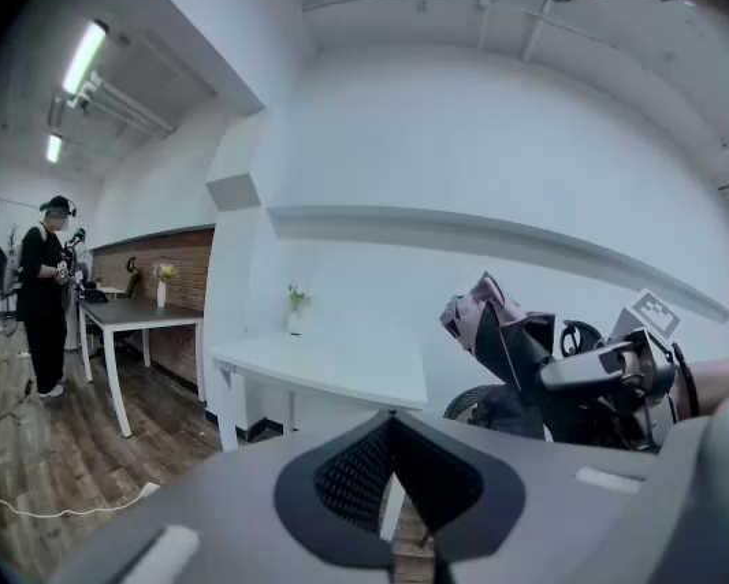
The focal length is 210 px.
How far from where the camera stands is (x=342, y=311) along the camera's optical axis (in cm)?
116.4

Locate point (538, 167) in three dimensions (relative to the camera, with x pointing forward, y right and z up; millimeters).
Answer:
(805, 908, 704)

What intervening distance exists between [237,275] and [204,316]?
15.88 inches

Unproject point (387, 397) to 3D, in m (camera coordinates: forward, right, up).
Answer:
(0.498, 0.057, -0.277)

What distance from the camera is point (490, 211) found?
862mm

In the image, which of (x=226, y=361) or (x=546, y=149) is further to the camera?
(x=546, y=149)

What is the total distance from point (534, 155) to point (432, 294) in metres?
0.996

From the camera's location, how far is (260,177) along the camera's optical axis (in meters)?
1.078

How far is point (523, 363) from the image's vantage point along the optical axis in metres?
0.152

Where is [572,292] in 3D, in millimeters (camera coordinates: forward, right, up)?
(856, 1197, 26)

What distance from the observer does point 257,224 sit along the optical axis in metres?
1.135

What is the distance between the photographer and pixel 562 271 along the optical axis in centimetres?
88.2

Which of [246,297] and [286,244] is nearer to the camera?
[246,297]

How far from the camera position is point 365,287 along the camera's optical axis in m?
1.143

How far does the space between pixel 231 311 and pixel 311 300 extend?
0.484 metres

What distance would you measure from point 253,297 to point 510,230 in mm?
1491

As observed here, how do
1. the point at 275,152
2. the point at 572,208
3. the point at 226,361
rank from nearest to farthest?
the point at 226,361 → the point at 572,208 → the point at 275,152

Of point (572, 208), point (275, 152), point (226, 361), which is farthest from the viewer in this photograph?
point (275, 152)

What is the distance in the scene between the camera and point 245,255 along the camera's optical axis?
113.9cm

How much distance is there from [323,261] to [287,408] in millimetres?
947

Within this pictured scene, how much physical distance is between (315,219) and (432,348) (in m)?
1.028

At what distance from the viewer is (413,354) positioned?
94.9 cm
